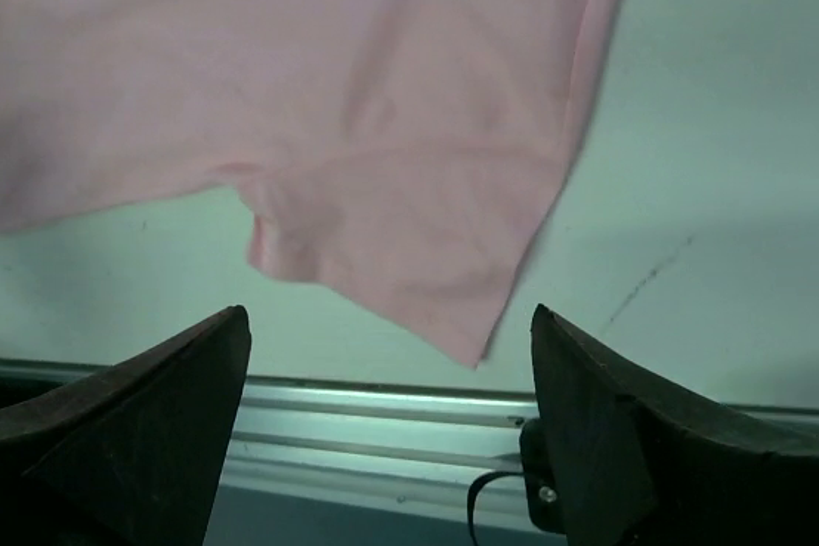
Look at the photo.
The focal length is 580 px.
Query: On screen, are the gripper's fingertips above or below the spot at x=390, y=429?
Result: Above.
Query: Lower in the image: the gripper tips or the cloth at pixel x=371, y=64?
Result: The gripper tips.
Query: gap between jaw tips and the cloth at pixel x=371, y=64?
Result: About 18.0 cm.
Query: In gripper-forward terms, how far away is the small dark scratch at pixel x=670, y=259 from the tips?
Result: About 8.7 cm.
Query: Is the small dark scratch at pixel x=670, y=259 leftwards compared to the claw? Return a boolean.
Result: False
